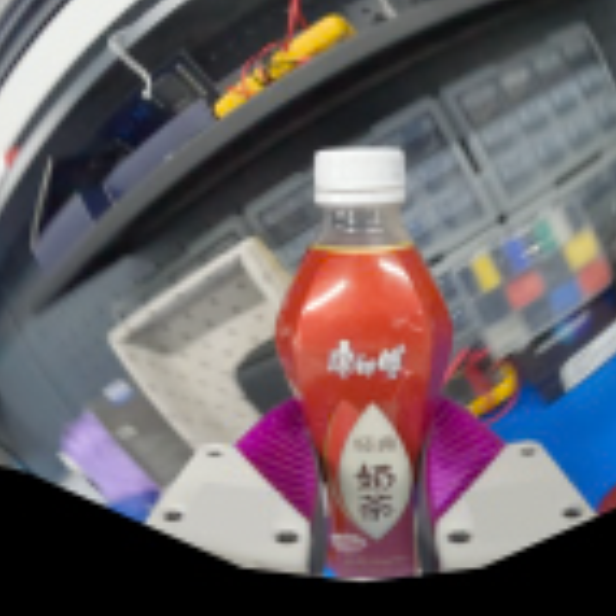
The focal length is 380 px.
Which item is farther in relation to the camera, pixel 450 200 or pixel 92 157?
pixel 92 157

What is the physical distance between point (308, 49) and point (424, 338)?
34.8 cm

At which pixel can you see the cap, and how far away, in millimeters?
(364, 178), 93 millimeters

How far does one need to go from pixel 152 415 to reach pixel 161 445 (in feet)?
0.18

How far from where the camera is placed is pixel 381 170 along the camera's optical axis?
93 millimetres

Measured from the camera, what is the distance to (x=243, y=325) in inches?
20.03

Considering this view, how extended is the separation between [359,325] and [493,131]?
1.418 ft

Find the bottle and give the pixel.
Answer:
(364,364)

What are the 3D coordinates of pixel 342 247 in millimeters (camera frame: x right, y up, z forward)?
(9, 16, 98)

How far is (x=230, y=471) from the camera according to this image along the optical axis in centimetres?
9.4

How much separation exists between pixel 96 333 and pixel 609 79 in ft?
3.67

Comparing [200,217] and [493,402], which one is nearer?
[493,402]

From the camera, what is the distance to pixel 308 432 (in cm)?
11.7

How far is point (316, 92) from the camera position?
33.0cm

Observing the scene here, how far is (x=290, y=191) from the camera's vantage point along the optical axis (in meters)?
0.45

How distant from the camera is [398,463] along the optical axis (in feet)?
0.36

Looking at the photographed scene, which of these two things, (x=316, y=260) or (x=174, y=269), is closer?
(x=316, y=260)

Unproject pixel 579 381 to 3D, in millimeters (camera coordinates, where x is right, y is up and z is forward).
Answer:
(324, -108, 369)

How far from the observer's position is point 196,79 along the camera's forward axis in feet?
1.49
